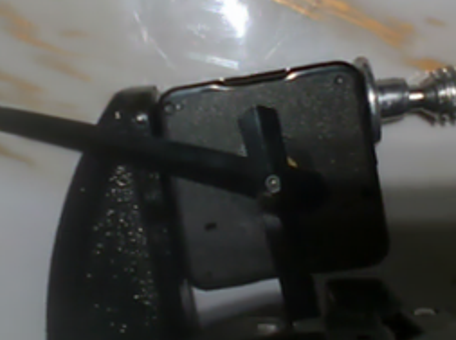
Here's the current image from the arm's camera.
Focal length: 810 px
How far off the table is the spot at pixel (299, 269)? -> roughly 0.026 m
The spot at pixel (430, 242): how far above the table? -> roughly 0.000 m
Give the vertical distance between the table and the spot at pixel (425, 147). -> roughly 0.000 m
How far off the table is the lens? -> roughly 0.239 m
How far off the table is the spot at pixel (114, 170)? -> roughly 0.018 m
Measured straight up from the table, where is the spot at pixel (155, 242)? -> roughly 0.018 m
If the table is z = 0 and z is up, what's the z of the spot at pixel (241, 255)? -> roughly 0.023 m
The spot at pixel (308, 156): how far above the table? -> roughly 0.026 m
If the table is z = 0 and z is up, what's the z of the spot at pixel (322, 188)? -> roughly 0.026 m
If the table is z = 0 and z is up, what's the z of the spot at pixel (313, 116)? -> roughly 0.026 m
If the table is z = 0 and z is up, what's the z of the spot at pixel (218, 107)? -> roughly 0.025 m
